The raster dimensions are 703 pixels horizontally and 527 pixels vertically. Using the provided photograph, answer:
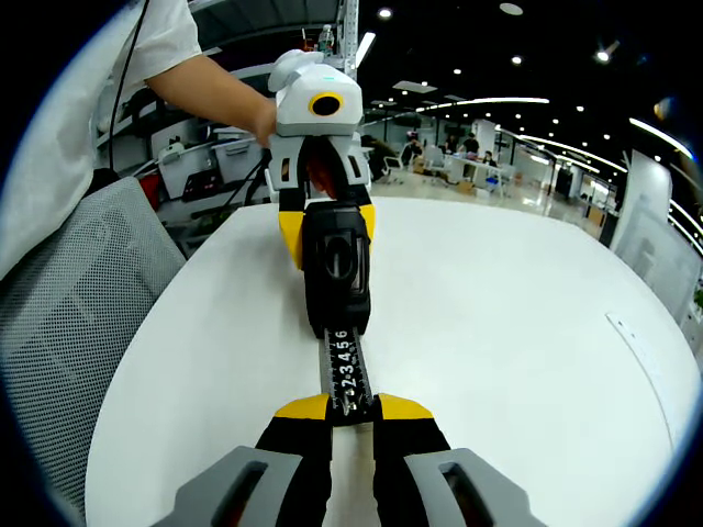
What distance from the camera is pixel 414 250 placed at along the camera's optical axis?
305mm

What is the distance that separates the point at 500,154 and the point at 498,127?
70.1cm

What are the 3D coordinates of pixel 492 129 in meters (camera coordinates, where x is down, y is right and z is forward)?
(-3.525, 3.262, 3.963)

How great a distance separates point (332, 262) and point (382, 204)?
0.38m

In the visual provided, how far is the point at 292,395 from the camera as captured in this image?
0.13 metres

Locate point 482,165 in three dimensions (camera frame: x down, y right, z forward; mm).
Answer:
(-2266, 2574, 3784)

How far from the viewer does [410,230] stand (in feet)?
1.22

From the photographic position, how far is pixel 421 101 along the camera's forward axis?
4.25 metres

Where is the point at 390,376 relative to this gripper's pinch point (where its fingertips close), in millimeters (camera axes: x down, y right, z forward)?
(6, 20, 23)

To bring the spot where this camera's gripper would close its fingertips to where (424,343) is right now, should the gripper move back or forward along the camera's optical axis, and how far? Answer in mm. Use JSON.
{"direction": "forward", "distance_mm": 47}

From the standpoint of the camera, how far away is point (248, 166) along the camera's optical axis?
1072 millimetres

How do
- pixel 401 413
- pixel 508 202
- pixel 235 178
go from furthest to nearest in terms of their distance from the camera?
pixel 508 202
pixel 235 178
pixel 401 413

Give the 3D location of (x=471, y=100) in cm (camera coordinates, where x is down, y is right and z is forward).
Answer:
(-421.1, 277.2, 380.3)

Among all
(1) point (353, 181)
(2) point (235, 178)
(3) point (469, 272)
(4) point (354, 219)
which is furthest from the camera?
(2) point (235, 178)

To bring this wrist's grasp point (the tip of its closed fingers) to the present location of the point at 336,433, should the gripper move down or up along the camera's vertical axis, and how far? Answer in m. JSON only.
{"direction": "down", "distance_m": 0.026}

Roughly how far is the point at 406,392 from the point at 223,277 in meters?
0.23

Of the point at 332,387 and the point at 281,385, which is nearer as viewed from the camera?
the point at 332,387

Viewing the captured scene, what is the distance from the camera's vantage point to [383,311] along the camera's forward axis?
0.20 metres

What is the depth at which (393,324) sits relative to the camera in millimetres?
191

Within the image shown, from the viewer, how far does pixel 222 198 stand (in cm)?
94.9

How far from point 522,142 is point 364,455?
623.0 centimetres

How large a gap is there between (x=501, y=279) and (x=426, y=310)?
123mm

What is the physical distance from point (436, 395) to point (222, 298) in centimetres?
21.6

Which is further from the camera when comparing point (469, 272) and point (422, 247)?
point (422, 247)

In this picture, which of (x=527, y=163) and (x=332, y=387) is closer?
(x=332, y=387)

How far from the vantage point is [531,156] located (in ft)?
11.93

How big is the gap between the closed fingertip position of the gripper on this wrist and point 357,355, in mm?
19
